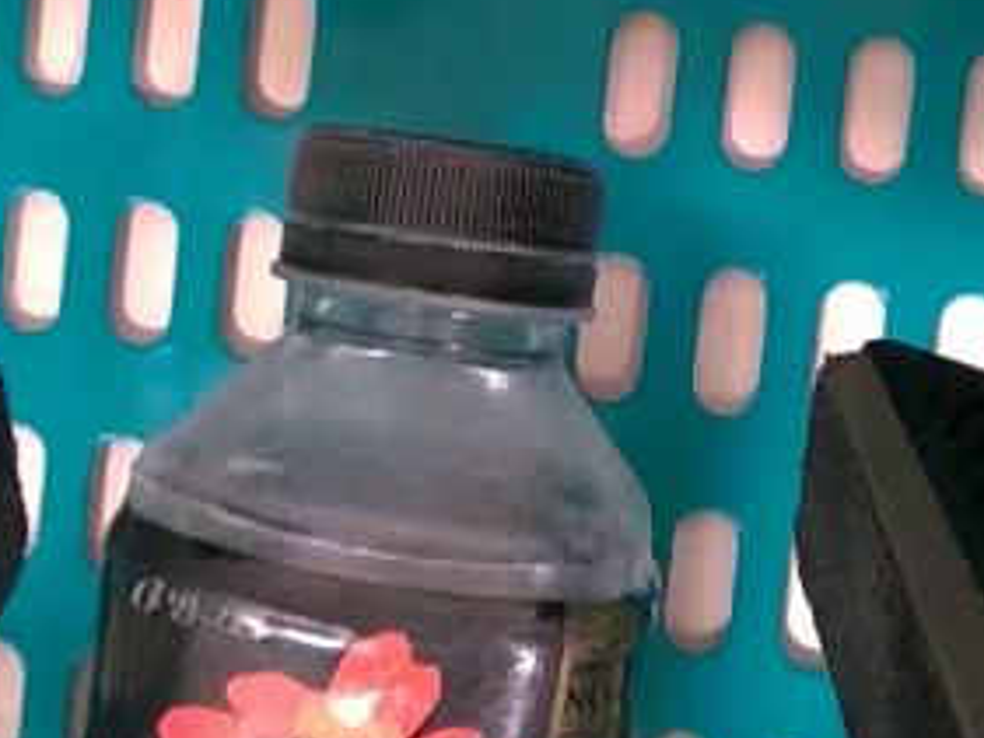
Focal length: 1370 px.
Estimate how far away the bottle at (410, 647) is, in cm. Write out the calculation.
Real size: about 6.0 cm
Opposite edges: (99, 610), (631, 674)
Apparent size = sqrt((631 - 99)^2 + (674 - 610)^2) = 536 px
Distance = focal length * real size / apparent size = 1370 * 6.0 / 536 = 15.3 cm
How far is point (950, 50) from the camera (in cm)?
20.6
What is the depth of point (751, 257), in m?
0.208
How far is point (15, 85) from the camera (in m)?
0.215
